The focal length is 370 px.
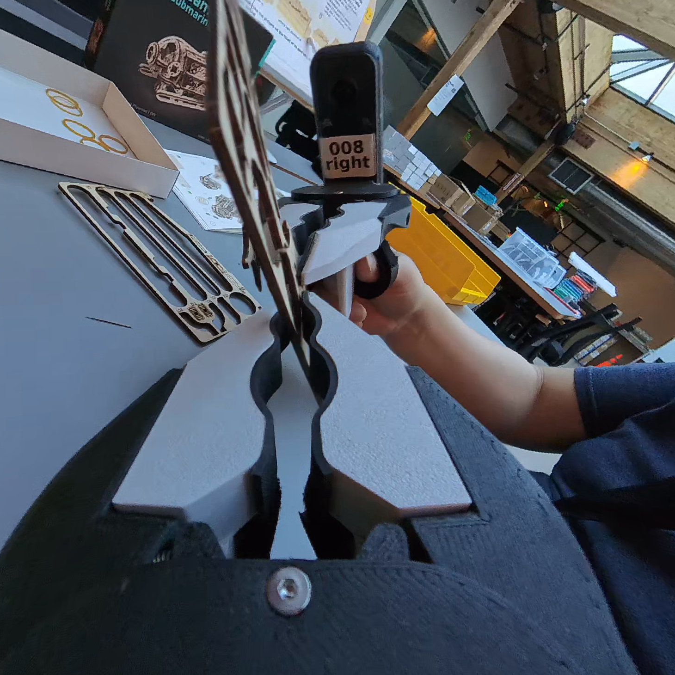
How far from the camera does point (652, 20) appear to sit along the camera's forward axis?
11.915ft

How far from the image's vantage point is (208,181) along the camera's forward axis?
43.4 cm

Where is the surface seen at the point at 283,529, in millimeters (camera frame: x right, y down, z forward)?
(-30, 103, 200)

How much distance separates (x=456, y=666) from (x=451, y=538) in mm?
18

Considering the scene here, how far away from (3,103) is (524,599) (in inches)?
17.80

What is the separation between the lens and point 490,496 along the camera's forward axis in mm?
69

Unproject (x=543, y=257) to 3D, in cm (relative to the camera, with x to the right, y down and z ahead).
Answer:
(128.6, -50.5, 249.9)

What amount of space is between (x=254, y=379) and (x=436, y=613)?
5.8cm

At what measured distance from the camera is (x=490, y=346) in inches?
15.75

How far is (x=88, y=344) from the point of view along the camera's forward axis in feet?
0.632

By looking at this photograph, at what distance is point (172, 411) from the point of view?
0.263 ft

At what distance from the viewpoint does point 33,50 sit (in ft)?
1.068

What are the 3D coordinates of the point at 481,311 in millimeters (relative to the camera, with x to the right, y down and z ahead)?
(1001, -182, 2753)

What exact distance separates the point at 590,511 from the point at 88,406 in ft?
1.137

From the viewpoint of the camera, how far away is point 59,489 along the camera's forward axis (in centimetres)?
6.3

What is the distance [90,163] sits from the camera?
0.916 ft
